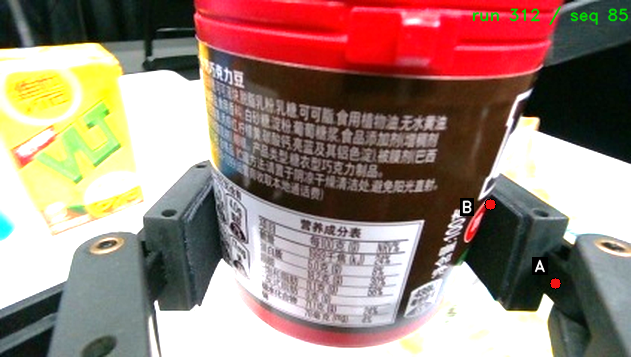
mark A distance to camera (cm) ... 7.0
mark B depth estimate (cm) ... 8.1
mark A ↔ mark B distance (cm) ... 2.1
